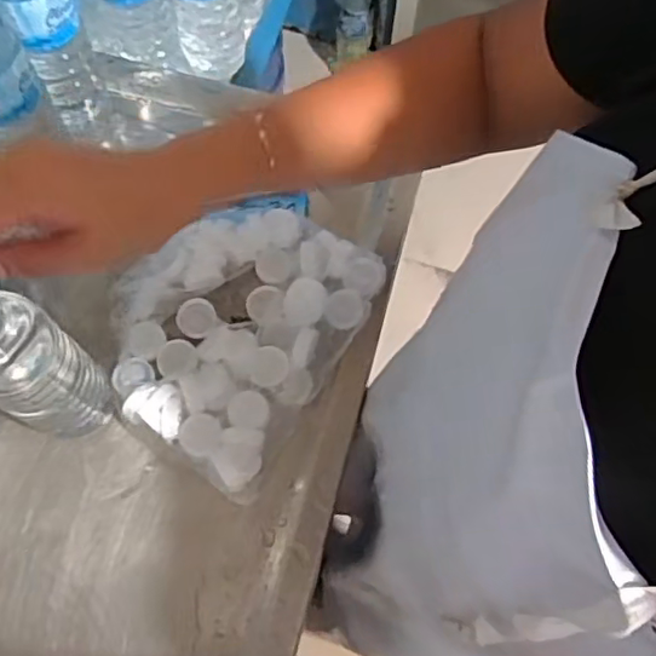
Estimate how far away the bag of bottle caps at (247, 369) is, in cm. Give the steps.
Edge pixels: (303, 217), (145, 434)
Actual size ≈ 21.5 cm
Size in the image = √((303 − 145)² + (434 − 217)²) = 268 px
Focal length ≈ 680 px
Depth = focal length × actual size ÷ size in the image = 680 × 21.5 ÷ 268 = 54.6 cm
